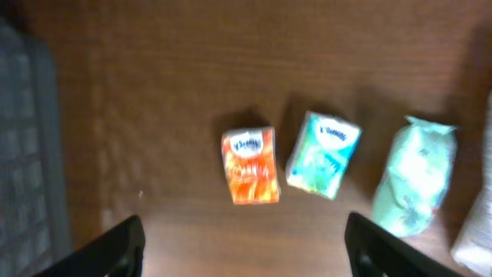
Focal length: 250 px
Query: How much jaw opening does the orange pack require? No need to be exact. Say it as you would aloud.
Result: fifty-two millimetres
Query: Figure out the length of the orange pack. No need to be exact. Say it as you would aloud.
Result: seventy-nine millimetres
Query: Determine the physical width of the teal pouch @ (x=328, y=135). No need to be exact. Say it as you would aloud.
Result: fifty-three millimetres
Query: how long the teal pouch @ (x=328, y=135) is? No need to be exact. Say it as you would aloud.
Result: seventy-seven millimetres
